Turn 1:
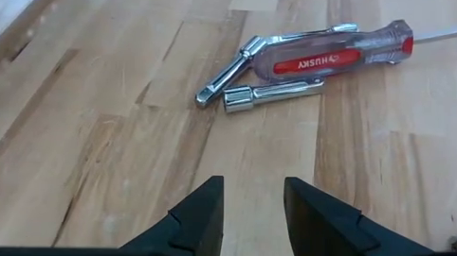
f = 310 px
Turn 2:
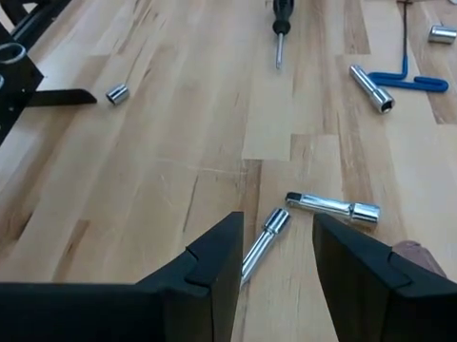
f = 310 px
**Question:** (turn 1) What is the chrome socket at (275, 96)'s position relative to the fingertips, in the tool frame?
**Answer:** Right: 23mm, then up: 11mm, then forward: 110mm.

